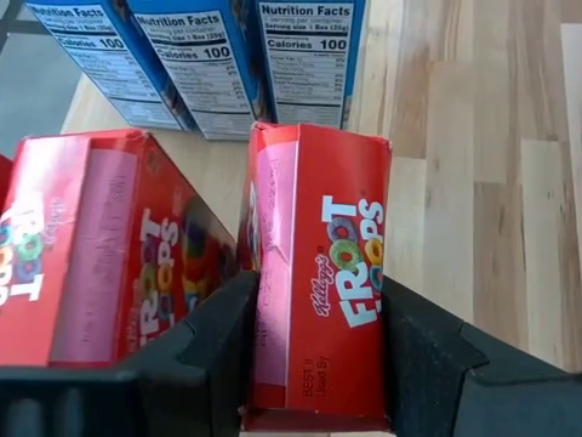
Operator: what is distance of point x=190, y=113 to the camera
(Unit: cm)
Robot: 23.6
Operator: Estimate the real-world distance between point x=181, y=248 and point x=190, y=113. (Unit: cm)
Robot: 12.6
Operator: depth from camera for point x=424, y=146
(Unit: cm)
Robot: 39.5
Operator: Compute the depth of point x=32, y=112 in camera coordinates. (Unit: cm)
Robot: 150.2
